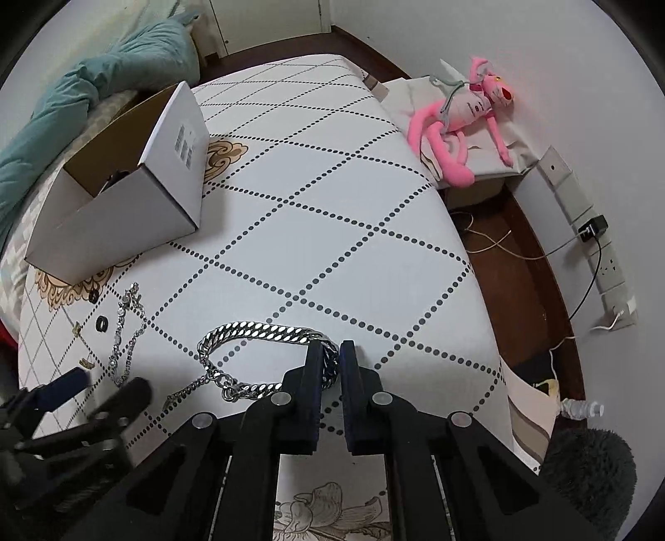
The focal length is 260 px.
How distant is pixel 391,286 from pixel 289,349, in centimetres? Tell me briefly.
The distance is about 6.5 cm.

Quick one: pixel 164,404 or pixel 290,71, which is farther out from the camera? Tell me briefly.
It would be pixel 290,71.

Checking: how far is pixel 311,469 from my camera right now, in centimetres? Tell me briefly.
Around 10.8 cm.

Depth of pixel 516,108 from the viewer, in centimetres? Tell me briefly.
40.3 cm.

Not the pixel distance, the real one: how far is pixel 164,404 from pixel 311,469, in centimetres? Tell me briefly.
Looks like 9.7 cm.

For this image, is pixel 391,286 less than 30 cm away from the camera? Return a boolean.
true

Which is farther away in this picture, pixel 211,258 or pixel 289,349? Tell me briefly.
Pixel 211,258 sits farther back.

